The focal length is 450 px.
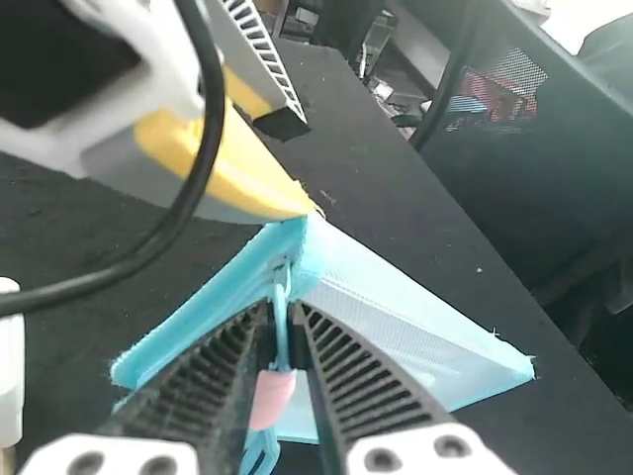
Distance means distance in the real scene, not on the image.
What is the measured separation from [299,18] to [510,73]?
4.816ft

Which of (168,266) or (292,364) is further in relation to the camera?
(168,266)

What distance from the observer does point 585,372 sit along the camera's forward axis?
432mm

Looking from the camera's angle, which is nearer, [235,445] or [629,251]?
[235,445]

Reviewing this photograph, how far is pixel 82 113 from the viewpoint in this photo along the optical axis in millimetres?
81

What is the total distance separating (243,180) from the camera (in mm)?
111

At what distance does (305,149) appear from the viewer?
0.500 m

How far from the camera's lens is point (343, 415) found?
0.085 m

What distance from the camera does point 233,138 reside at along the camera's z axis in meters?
0.112

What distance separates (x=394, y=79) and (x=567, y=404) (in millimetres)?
1950

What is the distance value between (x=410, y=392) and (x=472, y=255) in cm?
42.6

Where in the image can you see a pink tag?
(269, 397)

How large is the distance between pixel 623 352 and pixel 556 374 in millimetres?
1126

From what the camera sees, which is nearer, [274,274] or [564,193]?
[274,274]

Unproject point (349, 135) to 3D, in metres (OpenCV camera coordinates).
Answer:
(0.048, -0.120, 0.555)

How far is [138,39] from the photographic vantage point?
0.071 meters

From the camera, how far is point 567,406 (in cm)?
39.5

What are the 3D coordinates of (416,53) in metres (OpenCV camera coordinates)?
(0.502, -0.848, 2.140)
